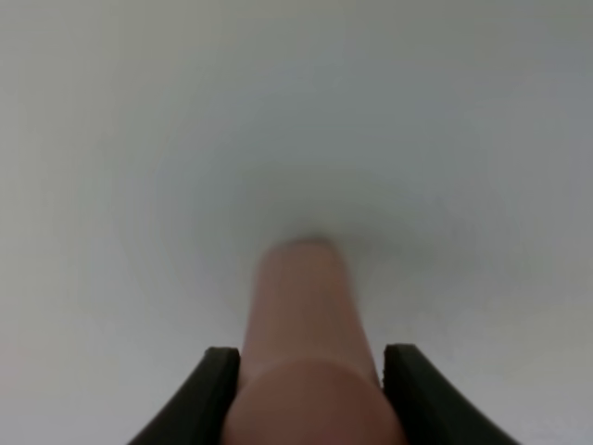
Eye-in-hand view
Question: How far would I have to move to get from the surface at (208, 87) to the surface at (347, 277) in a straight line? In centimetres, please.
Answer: About 6.9 centimeters.

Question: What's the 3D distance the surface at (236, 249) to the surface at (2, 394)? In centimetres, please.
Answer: About 8.6 centimeters.

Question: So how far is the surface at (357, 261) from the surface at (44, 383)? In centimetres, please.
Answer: About 10.4 centimeters.

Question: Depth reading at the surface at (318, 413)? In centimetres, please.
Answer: About 8.6 centimeters.

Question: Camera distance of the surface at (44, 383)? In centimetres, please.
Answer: About 17.6 centimeters.

